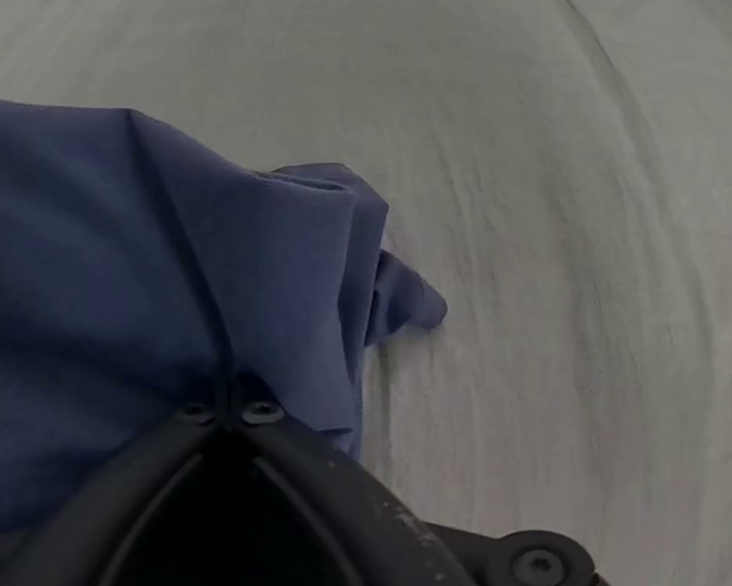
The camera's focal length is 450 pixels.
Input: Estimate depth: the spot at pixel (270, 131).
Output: 0.176 metres
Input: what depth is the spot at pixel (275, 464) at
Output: 0.079 metres
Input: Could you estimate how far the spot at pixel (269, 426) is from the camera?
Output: 0.089 metres
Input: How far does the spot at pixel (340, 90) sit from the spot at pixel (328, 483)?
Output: 0.173 metres
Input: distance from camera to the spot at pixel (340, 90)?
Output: 0.193 metres
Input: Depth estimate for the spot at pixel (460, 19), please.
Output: 0.237 metres
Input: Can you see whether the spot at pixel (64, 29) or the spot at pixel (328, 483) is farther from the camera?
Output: The spot at pixel (64, 29)
